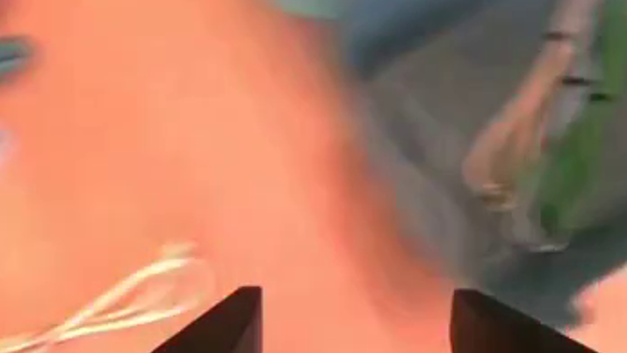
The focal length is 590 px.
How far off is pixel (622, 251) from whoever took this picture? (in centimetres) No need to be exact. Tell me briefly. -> Along the camera's viewing axis, pixel (622, 251) is 29 centimetres out.
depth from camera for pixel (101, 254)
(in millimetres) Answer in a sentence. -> The estimated depth of pixel (101, 254) from the camera is 340 millimetres.
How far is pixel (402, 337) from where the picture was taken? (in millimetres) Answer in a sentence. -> Seen from the camera, pixel (402, 337) lies at a depth of 336 millimetres.
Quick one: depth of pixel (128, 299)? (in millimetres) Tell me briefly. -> Measured from the camera, pixel (128, 299) is 335 millimetres away.
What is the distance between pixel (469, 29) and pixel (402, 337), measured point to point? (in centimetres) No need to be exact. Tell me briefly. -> distance from pixel (469, 29) to pixel (402, 337) is roughly 19 centimetres
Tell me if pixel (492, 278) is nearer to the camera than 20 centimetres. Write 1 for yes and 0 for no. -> 0
